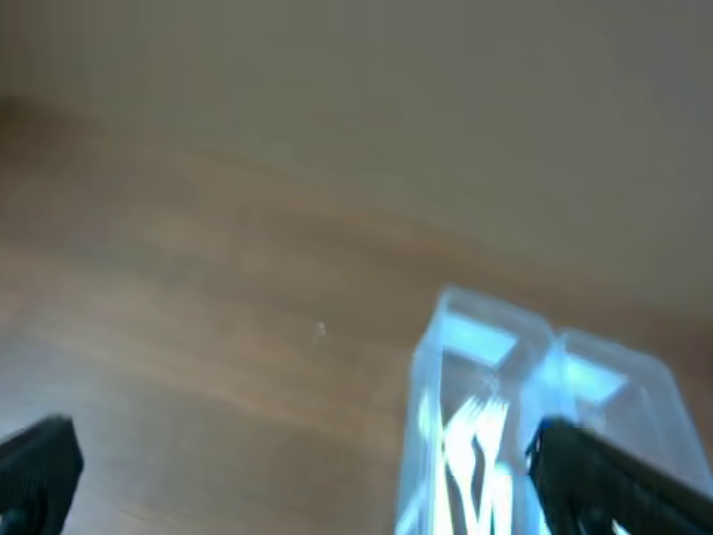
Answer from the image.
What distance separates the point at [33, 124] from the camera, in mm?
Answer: 652 mm
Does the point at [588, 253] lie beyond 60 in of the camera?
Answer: no
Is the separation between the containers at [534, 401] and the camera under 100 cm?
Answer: yes
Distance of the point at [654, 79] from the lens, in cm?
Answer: 57.8 cm
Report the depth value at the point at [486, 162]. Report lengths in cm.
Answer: 68.0 cm
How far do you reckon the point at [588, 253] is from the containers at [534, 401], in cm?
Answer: 30.2 cm
